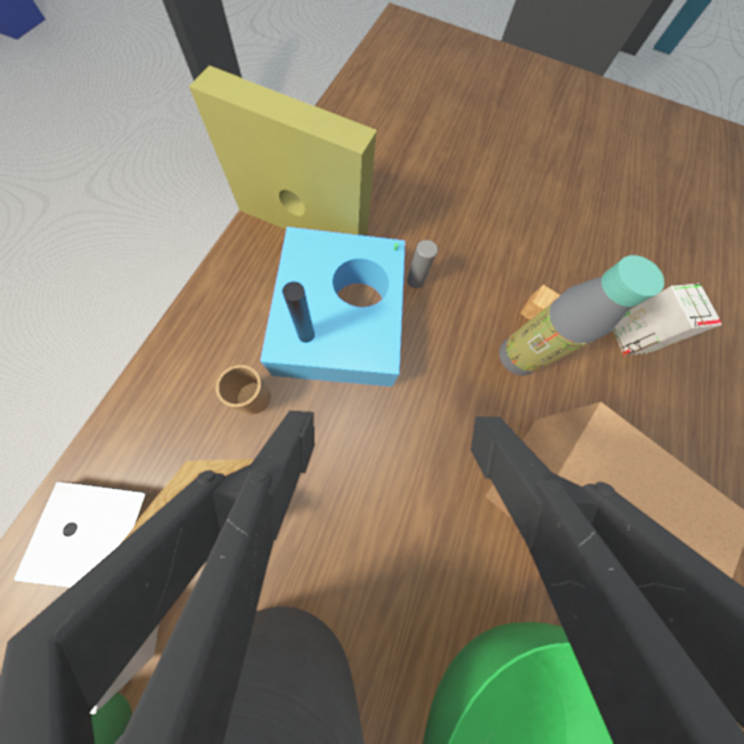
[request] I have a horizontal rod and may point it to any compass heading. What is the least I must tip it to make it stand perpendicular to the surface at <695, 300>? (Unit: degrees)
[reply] about 90°
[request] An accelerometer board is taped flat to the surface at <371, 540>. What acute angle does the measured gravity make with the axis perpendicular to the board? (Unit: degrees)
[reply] about 0°
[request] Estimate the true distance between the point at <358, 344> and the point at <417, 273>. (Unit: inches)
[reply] about 4.3 in
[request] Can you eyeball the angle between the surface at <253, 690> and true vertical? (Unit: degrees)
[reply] about 1°
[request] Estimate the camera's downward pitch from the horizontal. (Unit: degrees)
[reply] about 71°
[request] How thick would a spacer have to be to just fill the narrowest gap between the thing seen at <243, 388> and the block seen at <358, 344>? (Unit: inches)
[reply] about 0.4 in
